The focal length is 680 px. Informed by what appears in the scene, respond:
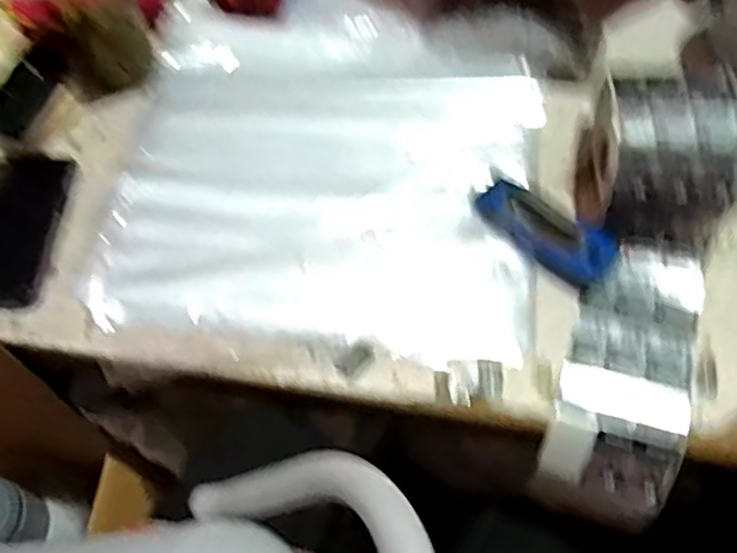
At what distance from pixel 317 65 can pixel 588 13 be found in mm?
300

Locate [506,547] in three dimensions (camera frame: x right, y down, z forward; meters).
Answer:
(0.130, 0.255, 0.610)

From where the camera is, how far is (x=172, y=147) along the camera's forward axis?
69.6 cm

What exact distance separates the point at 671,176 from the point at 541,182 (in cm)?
12.9

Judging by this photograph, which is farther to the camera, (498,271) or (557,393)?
(498,271)

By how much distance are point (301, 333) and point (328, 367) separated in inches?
1.57

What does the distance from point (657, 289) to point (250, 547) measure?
417 millimetres

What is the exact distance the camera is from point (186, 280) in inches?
24.30

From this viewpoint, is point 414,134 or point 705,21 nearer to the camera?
point 414,134

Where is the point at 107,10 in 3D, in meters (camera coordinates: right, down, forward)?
(-0.250, -0.253, 0.697)

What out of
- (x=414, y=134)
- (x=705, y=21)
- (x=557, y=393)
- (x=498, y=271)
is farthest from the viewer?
(x=705, y=21)

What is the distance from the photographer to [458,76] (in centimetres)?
71.2

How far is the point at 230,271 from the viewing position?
619 mm

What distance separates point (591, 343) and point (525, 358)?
0.058 metres

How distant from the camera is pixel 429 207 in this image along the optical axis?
629 millimetres

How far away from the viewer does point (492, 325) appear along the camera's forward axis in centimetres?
56.8

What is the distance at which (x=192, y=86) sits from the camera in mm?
733

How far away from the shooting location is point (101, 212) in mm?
665

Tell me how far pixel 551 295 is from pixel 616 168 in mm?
116

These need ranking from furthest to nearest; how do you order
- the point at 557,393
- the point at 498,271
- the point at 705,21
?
the point at 705,21
the point at 498,271
the point at 557,393

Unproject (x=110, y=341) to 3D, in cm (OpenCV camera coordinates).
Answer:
(-22.4, 5.9, 60.1)

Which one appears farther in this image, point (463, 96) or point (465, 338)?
point (463, 96)

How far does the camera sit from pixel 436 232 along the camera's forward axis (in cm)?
61.6
